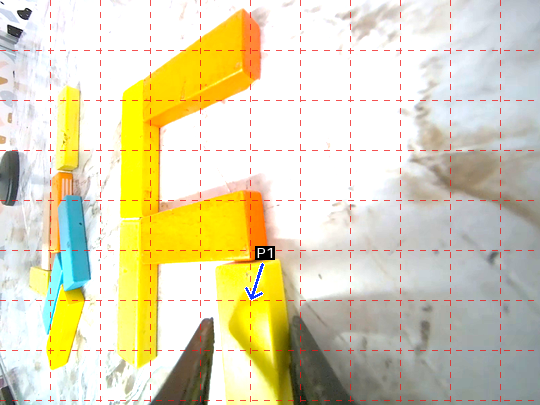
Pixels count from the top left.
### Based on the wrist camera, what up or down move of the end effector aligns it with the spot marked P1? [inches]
0.5 inches up

